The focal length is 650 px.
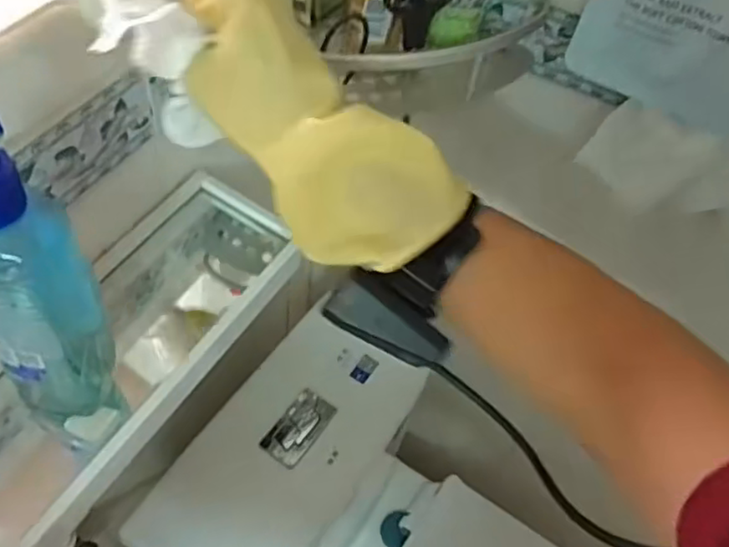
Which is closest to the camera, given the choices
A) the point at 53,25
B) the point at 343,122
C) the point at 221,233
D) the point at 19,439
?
the point at 343,122

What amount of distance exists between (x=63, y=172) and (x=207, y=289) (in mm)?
410

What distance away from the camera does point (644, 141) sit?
494 mm

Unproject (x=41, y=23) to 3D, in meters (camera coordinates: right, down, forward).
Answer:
(-0.186, -0.144, 0.374)

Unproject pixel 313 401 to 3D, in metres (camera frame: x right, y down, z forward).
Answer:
(-0.056, 0.139, 0.693)

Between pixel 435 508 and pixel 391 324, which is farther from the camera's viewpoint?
pixel 435 508

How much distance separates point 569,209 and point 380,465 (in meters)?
0.51

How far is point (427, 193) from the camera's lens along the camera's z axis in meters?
0.34

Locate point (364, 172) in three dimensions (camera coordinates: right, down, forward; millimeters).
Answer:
(-1, -52, 343)

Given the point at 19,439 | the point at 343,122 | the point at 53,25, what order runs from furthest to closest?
1. the point at 19,439
2. the point at 53,25
3. the point at 343,122

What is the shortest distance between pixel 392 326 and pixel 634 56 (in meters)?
0.25

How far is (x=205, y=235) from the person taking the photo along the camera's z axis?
703 mm

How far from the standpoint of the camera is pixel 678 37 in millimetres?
429

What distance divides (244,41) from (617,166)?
32.0 centimetres

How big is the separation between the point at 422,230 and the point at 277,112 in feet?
0.33

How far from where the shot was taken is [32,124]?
1.304 ft

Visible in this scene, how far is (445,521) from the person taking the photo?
0.97m

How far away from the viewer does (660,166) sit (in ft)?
1.66

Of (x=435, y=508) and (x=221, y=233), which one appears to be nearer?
(x=221, y=233)

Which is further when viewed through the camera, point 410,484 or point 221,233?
point 410,484

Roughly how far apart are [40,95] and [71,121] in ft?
0.13

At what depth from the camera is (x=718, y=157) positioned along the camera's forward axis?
1.550 ft

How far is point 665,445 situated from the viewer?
313 millimetres
